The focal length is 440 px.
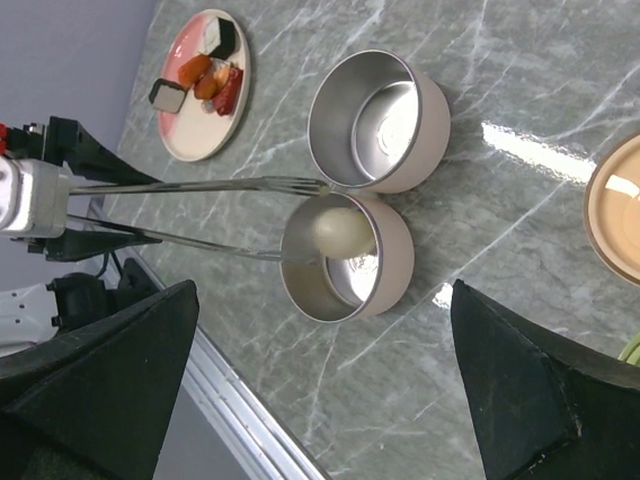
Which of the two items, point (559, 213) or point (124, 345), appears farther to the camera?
point (559, 213)

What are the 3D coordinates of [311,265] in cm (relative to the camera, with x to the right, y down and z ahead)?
(-0.8, 2.5, 44.7)

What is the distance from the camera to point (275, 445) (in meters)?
0.514

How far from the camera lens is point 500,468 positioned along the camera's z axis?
3.99 inches

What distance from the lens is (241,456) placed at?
0.553 m

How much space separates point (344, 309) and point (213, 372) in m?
0.260

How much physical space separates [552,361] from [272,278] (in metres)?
0.460

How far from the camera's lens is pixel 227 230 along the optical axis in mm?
588

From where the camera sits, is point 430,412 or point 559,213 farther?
point 430,412

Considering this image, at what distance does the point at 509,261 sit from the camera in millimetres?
346

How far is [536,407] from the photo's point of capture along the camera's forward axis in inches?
3.24

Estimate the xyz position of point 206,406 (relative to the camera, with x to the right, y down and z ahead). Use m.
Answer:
(-0.153, 0.225, 0.604)

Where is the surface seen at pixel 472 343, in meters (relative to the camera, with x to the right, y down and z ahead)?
(0.043, 0.029, 0.123)

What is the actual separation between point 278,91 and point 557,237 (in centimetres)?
35.2

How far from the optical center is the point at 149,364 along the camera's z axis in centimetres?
11.4

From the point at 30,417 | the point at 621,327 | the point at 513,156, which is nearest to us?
the point at 30,417

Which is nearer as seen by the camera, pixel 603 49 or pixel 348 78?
pixel 603 49

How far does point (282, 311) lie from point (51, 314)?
29.7cm

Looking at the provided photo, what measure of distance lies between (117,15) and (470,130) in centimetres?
64.7

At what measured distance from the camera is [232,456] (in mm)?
564

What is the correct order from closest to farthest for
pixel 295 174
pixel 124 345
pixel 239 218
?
pixel 124 345 → pixel 295 174 → pixel 239 218

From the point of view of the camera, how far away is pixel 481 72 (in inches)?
14.37

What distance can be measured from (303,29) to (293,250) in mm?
262
